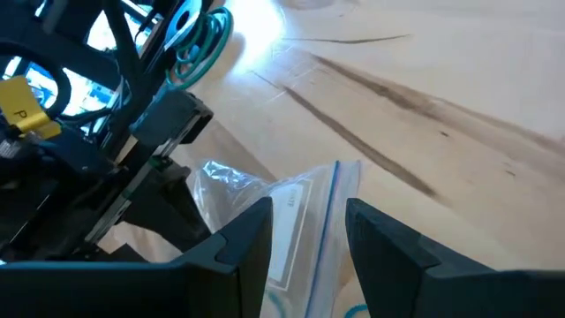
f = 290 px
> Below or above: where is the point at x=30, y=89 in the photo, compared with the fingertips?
The point at x=30, y=89 appears above the fingertips in the photo.
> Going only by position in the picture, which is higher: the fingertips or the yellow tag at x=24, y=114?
The yellow tag at x=24, y=114 is higher in the picture.
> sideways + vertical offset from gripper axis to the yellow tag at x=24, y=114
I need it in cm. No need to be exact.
To line the gripper up with the yellow tag at x=24, y=114 in its own frame, it should move 13 centimetres left and 3 centimetres up.
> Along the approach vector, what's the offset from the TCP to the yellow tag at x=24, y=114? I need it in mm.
In the gripper's forward direction, the gap from the tips to the yellow tag at x=24, y=114 measures 37 millimetres.
